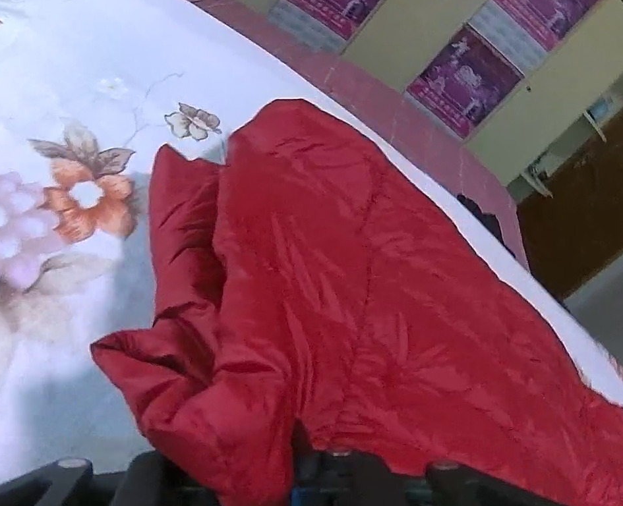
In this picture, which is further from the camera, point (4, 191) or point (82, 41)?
point (82, 41)

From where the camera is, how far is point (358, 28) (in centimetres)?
210.7

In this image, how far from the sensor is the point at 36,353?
0.499 ft

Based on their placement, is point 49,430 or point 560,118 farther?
point 560,118

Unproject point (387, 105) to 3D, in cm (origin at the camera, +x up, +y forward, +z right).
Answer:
(51.1, 164.4, 26.8)

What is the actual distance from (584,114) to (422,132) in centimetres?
121.2

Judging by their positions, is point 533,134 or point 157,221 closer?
point 157,221

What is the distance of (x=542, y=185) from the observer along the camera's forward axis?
2.60 meters

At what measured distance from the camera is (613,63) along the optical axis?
193.4 centimetres

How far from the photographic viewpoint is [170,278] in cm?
15.8

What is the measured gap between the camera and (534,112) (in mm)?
2175

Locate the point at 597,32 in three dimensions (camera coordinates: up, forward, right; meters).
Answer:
(1.071, 1.871, 1.356)

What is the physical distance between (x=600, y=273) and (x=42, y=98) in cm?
352.2

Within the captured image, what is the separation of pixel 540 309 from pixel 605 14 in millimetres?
2085

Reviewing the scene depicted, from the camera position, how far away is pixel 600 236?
2866mm

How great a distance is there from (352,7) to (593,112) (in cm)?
144.2

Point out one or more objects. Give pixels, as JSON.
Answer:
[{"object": "red jacket", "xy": [372, 289]}]

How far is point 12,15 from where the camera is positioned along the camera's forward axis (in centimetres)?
28.0
